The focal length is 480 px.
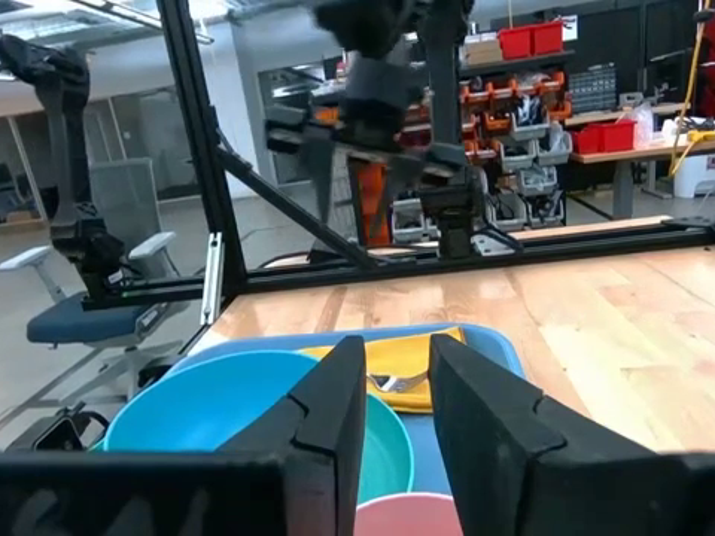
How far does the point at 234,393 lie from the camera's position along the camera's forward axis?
0.379 m

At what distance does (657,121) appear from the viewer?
7.372 ft

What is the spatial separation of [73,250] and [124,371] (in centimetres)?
170.9

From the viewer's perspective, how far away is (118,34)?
15.418 feet

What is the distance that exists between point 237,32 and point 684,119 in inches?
165.02

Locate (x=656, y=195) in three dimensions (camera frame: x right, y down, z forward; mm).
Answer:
(2273, -550, 3703)

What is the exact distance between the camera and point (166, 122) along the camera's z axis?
481.7 centimetres

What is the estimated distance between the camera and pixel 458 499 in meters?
0.086

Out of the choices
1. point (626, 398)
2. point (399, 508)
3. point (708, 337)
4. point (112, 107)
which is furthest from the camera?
point (112, 107)

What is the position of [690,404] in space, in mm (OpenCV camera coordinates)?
(256, 105, 372)

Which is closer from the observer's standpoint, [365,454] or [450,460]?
[450,460]

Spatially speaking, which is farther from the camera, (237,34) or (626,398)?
(237,34)

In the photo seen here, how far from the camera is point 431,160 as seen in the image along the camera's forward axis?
432 mm

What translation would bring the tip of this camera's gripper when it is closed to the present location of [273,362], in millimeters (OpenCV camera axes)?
(-75, 56, 271)

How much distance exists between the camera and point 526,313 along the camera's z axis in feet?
1.858

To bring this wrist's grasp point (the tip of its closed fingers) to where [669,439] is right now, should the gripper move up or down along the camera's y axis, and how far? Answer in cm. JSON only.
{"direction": "down", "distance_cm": 10.2}

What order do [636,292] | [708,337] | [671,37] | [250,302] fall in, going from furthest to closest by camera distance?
[671,37]
[250,302]
[636,292]
[708,337]

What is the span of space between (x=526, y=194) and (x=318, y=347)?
1.978 metres

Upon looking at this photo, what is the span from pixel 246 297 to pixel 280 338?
0.777 ft

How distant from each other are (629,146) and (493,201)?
623 mm

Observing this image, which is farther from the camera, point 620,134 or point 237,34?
point 237,34

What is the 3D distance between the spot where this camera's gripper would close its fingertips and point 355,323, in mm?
502

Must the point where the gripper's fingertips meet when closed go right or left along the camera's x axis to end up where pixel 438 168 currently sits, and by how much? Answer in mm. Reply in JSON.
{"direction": "right", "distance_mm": 65}

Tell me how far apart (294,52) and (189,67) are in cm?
467.3

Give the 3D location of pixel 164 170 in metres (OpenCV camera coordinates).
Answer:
(-1.996, -1.006, 4.931)

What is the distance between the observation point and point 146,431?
33.1 cm

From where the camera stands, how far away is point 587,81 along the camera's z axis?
3925 millimetres
